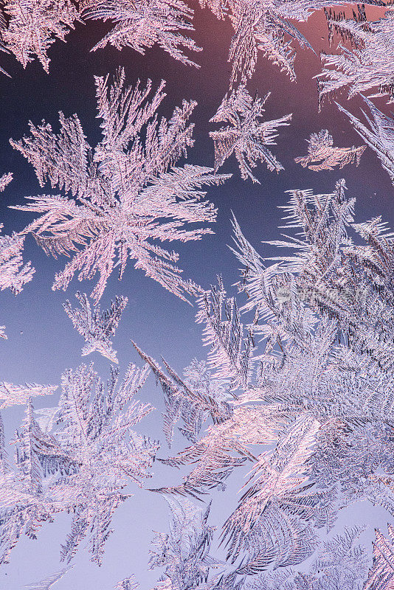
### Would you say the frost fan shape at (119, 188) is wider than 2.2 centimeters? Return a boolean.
True

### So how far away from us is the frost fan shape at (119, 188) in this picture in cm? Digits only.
8.2

